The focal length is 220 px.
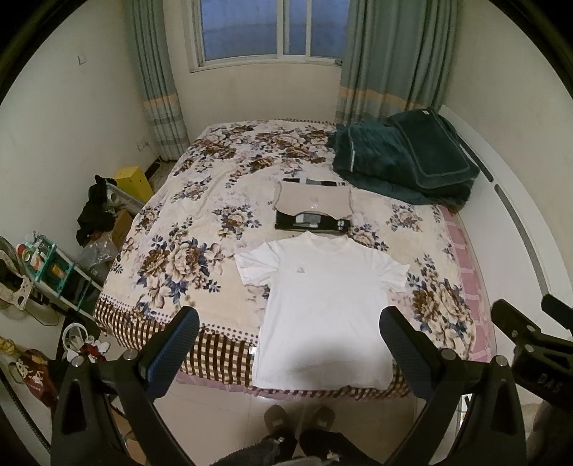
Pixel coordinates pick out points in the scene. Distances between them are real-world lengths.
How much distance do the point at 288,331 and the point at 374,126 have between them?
1130 mm

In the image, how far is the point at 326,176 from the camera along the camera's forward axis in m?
1.10

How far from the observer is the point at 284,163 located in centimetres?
116.9

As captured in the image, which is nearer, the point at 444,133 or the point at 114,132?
the point at 444,133

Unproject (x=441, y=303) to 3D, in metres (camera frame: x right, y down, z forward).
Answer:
(0.617, 0.258, 0.684)

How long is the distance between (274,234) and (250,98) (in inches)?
53.84

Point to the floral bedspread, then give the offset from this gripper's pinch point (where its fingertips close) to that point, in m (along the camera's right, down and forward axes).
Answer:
[172, 258], offset (-0.478, 0.046, 0.683)

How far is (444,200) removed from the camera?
919 millimetres

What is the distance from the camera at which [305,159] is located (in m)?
1.19

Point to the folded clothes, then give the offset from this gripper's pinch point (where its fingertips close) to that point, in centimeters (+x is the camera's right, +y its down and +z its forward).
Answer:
(314, 212), offset (9.5, -12.9, 62.3)

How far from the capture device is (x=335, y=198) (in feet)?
2.52

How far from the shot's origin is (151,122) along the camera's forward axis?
1.59 m

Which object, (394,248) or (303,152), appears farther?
(303,152)

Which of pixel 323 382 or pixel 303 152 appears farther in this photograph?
pixel 303 152

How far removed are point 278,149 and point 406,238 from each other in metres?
0.89

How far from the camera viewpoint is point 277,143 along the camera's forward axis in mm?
1296

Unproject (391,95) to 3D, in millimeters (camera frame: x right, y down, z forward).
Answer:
(825, -1132, 1300)

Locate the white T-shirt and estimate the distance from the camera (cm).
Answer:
(324, 305), 71.1 cm

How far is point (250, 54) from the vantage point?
133.4cm

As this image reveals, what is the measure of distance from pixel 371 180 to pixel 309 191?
0.42m
